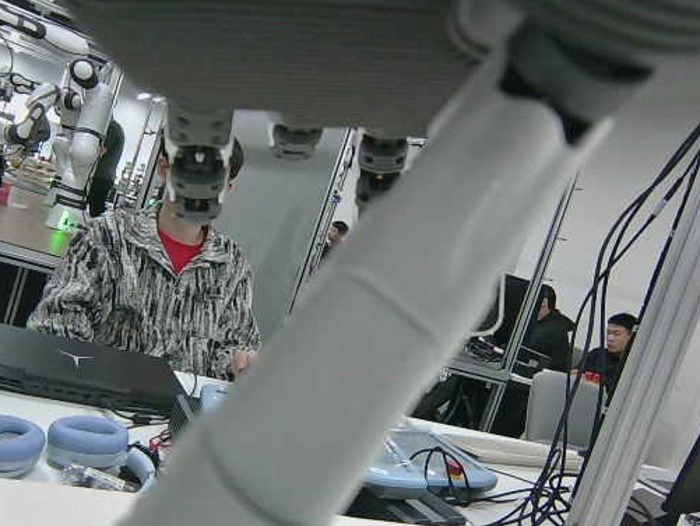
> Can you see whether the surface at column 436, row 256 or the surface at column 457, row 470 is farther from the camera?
The surface at column 457, row 470.
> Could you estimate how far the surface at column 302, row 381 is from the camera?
69 mm.
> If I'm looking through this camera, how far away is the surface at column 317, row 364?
69 mm.
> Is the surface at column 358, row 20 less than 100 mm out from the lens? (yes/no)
Yes.
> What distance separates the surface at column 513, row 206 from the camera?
74 mm.
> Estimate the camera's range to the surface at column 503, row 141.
75 mm.
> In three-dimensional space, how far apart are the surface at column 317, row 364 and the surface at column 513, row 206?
28 mm.
